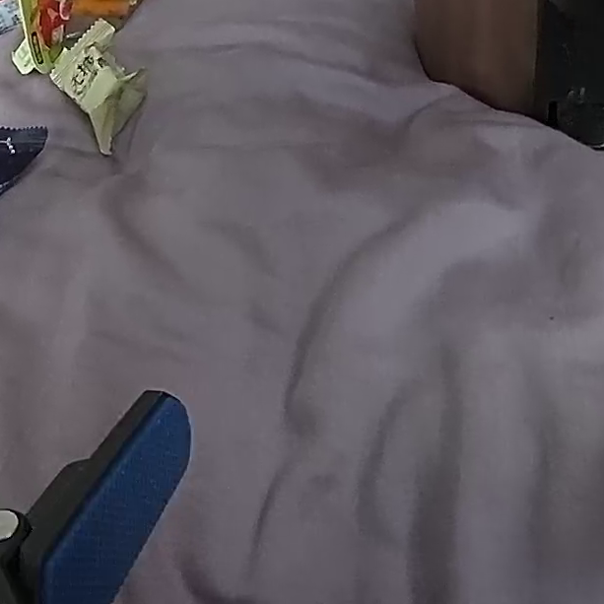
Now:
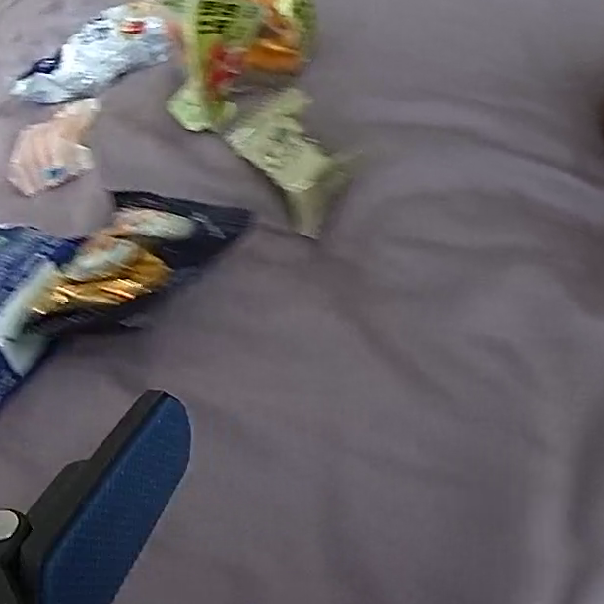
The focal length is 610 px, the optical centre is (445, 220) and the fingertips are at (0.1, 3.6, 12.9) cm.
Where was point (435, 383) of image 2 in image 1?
[175, 268]
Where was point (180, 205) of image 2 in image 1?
out of view
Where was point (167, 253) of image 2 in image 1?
out of view
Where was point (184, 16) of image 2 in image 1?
out of view
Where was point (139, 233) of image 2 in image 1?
out of view
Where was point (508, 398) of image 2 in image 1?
[241, 279]
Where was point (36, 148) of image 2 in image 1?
out of view
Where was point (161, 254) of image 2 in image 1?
out of view
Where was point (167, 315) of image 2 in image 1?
out of view
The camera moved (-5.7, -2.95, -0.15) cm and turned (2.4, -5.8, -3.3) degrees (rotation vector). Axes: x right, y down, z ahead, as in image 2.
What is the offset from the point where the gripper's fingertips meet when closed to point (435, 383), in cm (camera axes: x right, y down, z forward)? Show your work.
Match in image 1: (175, 268)
Lens distortion: too large to triangulate
Depth by eye ~ 16.6 cm
Right of the camera ~ -0.3 cm
Down from the camera ~ 4.6 cm
Offset = (right, down, depth) - fingertips = (-0.3, 4.6, 16.6) - (0.1, 3.6, 12.9) = (-0.4, 1.0, 3.7) cm
Would closing now pinch that exact spot? no
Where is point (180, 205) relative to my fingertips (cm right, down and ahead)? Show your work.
Match in image 1: out of view, so can't triangulate
Depth by eye ~ 19.2 cm
Right of the camera ~ -8.9 cm
Down from the camera ~ -0.5 cm
Offset = (right, down, depth) - fingertips = (-8.9, -0.5, 19.2) - (0.1, 3.6, 12.9) = (-9.0, -4.1, 6.3) cm
Would closing now pinch that exact spot? no
